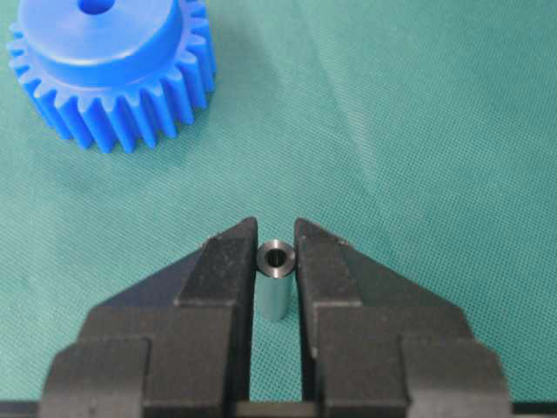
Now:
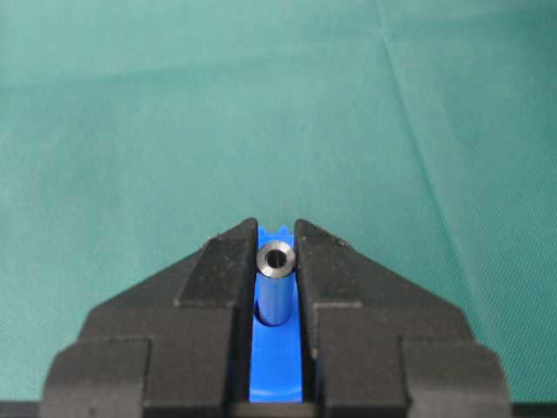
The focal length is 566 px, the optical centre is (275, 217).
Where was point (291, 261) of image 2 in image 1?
moved
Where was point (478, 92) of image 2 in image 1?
out of view
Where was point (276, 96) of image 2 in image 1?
out of view
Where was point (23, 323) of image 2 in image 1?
out of view
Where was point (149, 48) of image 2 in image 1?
out of view
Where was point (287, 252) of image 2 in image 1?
moved
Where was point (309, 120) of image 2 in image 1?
out of view
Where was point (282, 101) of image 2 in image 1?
out of view
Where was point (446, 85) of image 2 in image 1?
out of view
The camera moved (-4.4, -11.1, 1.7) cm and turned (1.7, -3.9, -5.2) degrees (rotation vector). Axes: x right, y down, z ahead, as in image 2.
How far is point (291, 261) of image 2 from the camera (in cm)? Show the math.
In image 1: it moved, so can't triangulate
Estimated depth ≈ 14.1 cm
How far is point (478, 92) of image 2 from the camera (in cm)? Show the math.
In image 1: out of view, so can't triangulate
Estimated depth ≈ 29.4 cm
